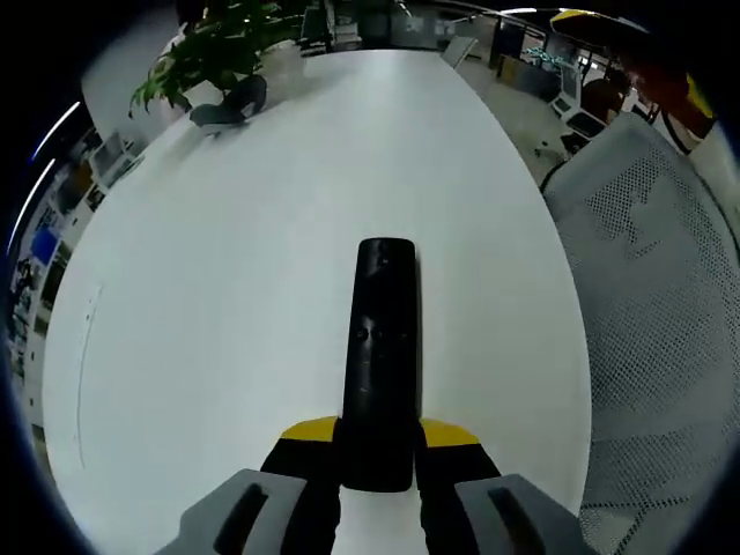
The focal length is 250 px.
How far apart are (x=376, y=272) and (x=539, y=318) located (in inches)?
4.72

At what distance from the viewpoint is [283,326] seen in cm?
15.2

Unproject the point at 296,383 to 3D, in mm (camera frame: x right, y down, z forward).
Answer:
(-52, 53, 136)

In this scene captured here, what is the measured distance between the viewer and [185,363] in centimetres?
13.9

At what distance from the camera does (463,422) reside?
0.124 m

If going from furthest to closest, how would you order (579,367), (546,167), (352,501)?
(546,167)
(579,367)
(352,501)

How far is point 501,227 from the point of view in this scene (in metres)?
0.184

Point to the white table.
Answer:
(208, 289)

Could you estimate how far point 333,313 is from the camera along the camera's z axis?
0.509 ft

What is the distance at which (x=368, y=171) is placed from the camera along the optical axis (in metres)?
0.218

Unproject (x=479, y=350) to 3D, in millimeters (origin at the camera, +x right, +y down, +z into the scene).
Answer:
(61, 34, 142)

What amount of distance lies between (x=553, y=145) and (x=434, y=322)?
271.3 cm

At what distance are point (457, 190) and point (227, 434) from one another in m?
0.270

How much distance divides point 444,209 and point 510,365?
13.3cm

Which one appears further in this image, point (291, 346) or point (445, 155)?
point (445, 155)

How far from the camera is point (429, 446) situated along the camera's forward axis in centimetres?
7.6

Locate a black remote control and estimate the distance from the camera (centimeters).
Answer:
[382, 347], 12.4 centimeters

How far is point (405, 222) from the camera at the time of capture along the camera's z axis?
18.7 centimetres
